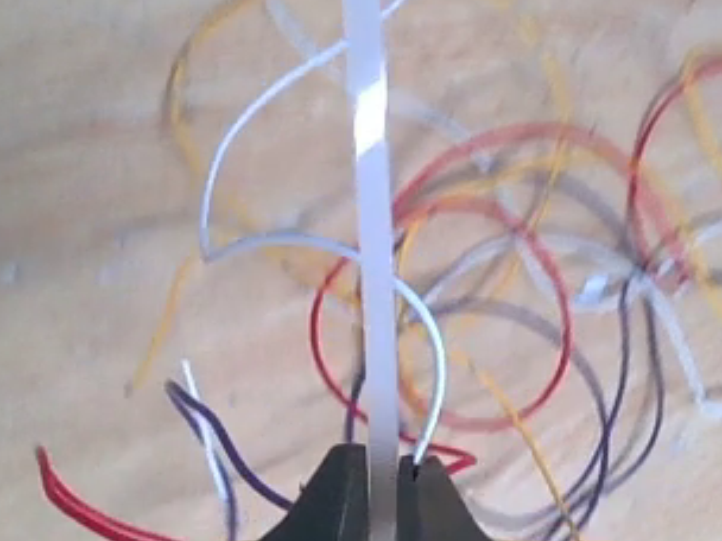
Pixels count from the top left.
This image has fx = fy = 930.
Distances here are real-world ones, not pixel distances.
**Could you work out the distance between the spot at pixel x=267, y=380 and the spot at pixel x=597, y=136?**
14.0 centimetres.

**How far is the spot at pixel x=670, y=167 away from the spot at pixel x=647, y=51?**
4.1 centimetres.

**Which has the larger distance to the camera, the spot at pixel x=670, y=167 or the spot at pixel x=307, y=378?**
The spot at pixel x=670, y=167.

**So how far away from us is the spot at pixel x=559, y=86 in this picture?**
31.5 centimetres.

